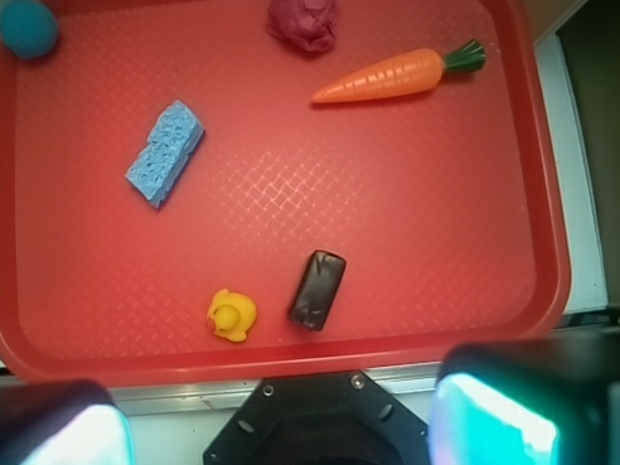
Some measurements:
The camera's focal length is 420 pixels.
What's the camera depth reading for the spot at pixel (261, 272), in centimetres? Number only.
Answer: 31.3
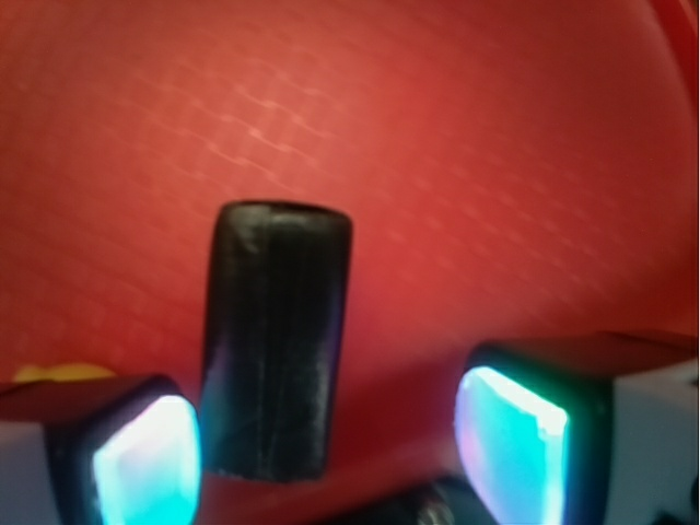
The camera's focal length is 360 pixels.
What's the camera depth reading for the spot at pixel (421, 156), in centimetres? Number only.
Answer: 10.7
